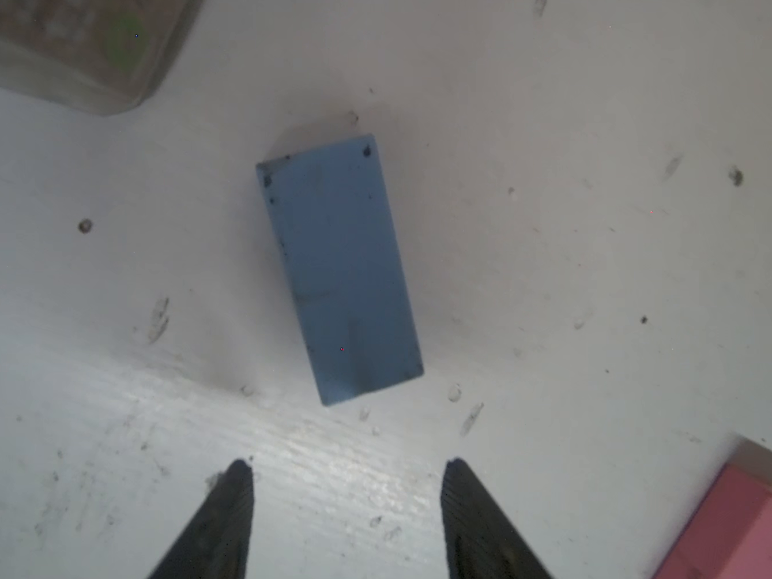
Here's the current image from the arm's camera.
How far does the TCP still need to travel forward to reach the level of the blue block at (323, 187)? 2.6 cm
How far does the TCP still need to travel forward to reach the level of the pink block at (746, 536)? 1.6 cm
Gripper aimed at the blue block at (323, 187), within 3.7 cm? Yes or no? No
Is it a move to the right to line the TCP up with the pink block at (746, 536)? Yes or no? Yes
